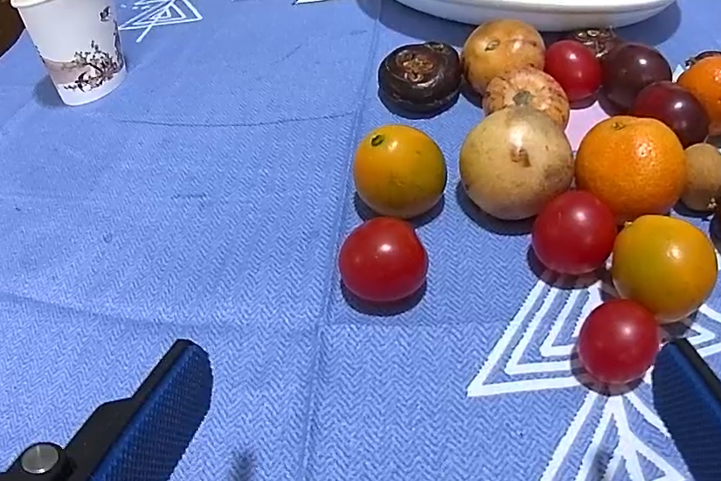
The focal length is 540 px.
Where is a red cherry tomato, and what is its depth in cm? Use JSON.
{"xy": [383, 261], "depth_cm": 17.9}
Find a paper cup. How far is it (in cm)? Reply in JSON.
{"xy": [67, 8], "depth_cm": 25.8}
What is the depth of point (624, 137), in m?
0.200
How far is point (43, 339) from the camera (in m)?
0.173
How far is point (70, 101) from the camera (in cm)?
30.2
